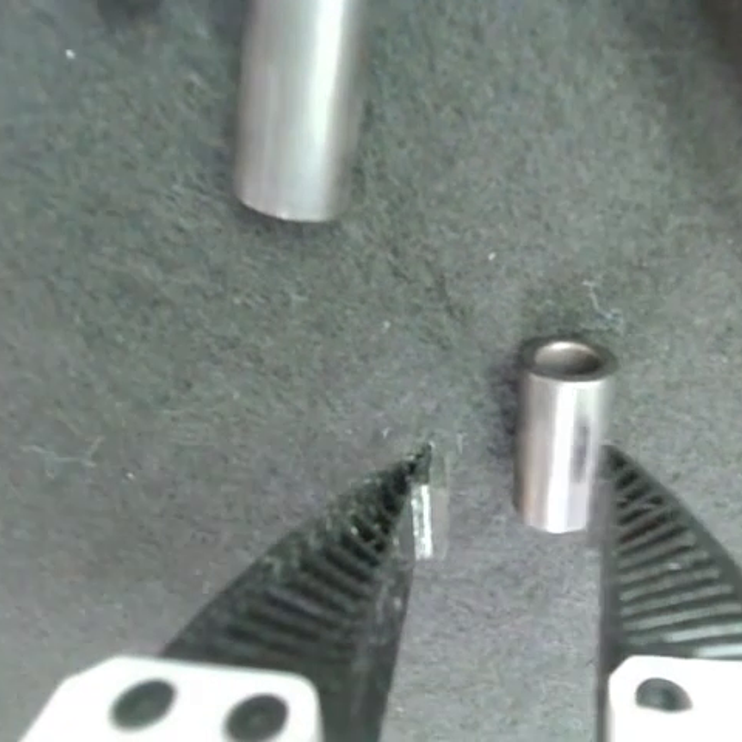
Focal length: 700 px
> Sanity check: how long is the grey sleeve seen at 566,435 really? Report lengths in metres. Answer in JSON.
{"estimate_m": 0.040}
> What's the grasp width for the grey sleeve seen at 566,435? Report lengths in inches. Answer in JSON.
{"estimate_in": 0.7}
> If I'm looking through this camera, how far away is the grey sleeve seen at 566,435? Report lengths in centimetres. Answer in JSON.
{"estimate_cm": 13.3}
